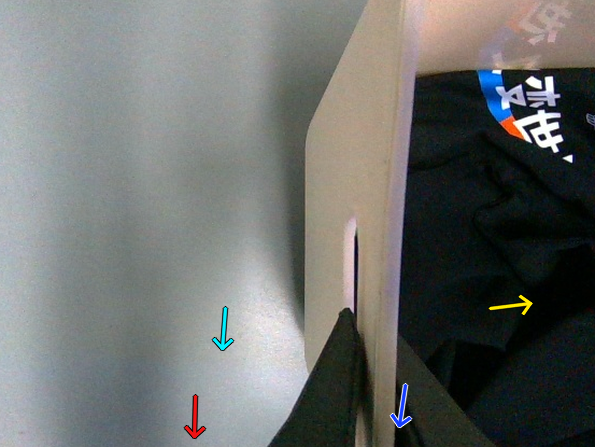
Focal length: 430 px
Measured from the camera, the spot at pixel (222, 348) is 33.8 cm away.
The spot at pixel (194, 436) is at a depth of 33.9 cm.
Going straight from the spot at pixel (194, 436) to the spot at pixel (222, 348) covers 7.6 cm.
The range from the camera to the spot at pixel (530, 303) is 27.5 cm.
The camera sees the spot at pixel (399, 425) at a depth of 6.8 cm.
